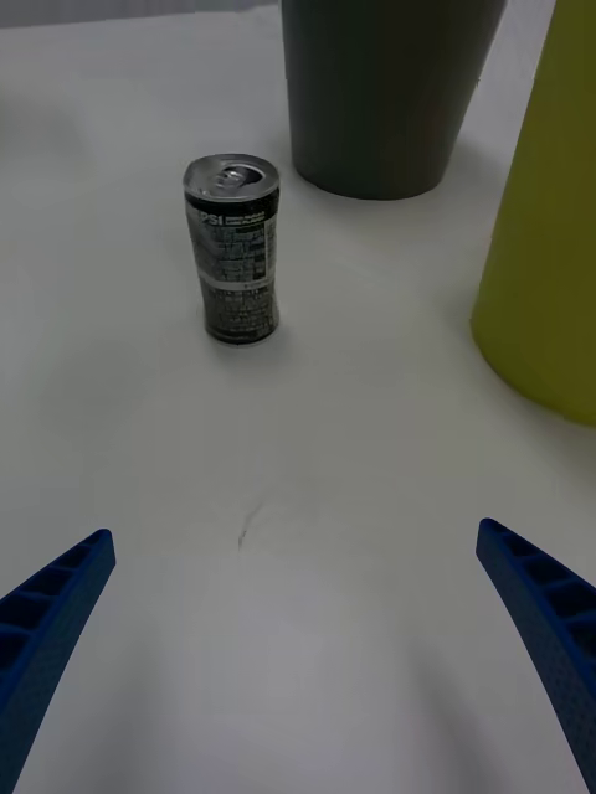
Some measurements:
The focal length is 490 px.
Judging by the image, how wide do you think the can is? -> about 4.7 cm
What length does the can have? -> about 11.0 cm
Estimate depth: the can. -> about 26.2 cm
